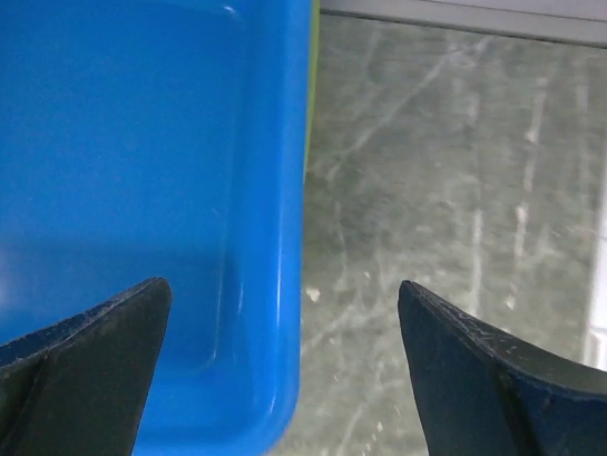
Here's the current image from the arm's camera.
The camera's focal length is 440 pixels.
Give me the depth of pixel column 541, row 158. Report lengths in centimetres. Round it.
It's 41 centimetres away.
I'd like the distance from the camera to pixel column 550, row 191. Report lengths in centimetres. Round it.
Pixel column 550, row 191 sits about 40 centimetres away.
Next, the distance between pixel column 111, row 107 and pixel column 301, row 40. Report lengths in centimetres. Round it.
Just about 19 centimetres.
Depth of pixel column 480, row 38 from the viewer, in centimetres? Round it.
I'd estimate 42 centimetres.
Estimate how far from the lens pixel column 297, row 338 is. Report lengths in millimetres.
237 millimetres.
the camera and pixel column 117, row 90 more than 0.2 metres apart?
yes
